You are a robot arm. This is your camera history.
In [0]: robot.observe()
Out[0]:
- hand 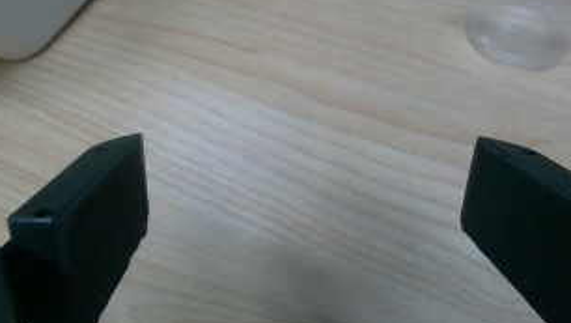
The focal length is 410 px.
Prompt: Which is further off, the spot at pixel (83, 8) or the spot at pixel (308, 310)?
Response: The spot at pixel (83, 8).

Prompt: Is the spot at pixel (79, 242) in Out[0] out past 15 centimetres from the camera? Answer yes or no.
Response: No.

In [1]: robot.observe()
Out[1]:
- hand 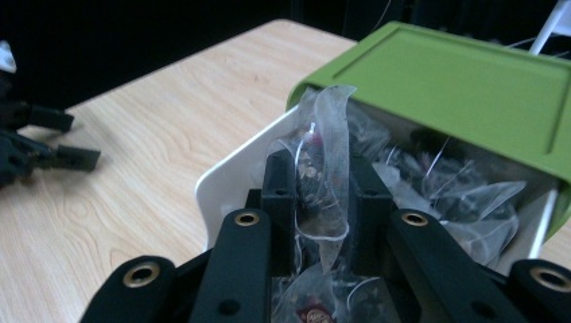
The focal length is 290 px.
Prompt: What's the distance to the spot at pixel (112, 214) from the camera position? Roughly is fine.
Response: Roughly 27 centimetres.

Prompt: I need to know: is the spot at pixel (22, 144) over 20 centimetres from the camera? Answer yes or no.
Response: Yes.

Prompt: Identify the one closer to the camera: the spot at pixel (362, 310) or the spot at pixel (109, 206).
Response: The spot at pixel (362, 310).

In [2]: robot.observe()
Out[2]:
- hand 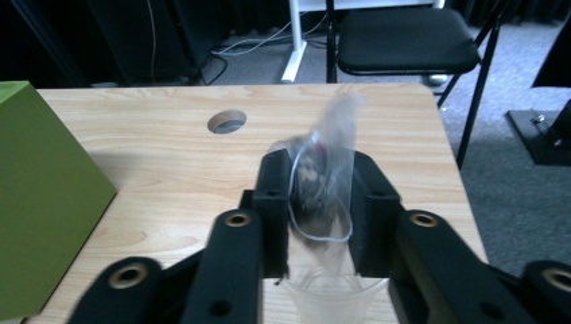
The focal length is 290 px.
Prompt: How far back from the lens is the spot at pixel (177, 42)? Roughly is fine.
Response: Roughly 146 centimetres.

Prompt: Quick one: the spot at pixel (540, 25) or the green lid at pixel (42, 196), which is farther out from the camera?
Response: The spot at pixel (540, 25).

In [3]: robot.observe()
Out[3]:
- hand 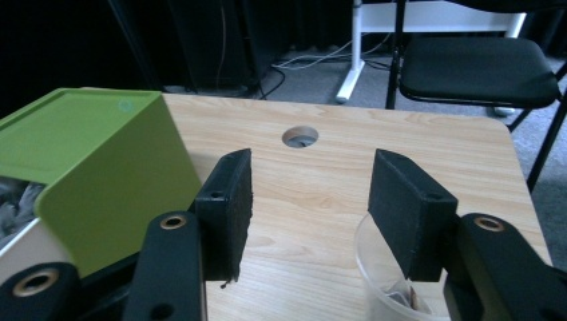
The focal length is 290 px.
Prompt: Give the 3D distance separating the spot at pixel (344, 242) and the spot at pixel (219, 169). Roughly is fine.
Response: Roughly 21 centimetres.

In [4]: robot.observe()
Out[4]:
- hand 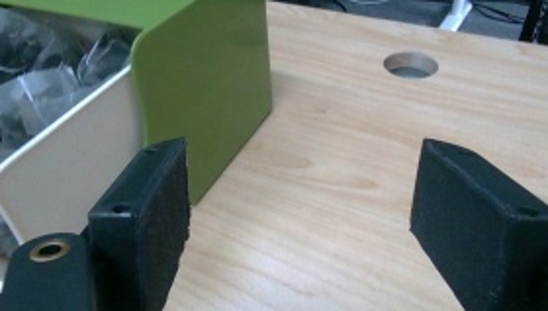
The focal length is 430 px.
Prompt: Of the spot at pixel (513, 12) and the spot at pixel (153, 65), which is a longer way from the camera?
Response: The spot at pixel (513, 12).

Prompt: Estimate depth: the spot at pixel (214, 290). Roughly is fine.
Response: Roughly 24 centimetres.

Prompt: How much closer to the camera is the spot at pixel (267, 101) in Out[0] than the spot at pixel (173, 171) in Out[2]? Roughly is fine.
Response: 13 centimetres.

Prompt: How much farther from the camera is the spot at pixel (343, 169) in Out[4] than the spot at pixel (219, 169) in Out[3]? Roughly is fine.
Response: 22 centimetres.

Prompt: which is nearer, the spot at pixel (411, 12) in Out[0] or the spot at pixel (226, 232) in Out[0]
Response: The spot at pixel (226, 232) in Out[0].

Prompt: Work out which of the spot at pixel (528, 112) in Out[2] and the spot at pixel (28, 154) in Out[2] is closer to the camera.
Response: The spot at pixel (28, 154) in Out[2].

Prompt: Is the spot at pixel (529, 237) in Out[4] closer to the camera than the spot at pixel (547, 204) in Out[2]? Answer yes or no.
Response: Yes.

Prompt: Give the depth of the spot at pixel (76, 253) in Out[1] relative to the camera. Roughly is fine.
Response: Roughly 24 centimetres.

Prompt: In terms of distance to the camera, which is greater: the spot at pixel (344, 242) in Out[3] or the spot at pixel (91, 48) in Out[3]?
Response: The spot at pixel (91, 48) in Out[3].

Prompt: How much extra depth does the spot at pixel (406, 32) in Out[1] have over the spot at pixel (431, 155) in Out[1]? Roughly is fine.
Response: Roughly 7 centimetres.

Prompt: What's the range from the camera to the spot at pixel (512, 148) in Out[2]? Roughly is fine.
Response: Roughly 102 centimetres.

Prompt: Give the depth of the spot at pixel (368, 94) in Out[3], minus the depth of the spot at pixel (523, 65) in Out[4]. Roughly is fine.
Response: 118 centimetres.

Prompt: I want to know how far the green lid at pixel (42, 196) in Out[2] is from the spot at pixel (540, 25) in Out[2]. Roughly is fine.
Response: Roughly 229 centimetres.

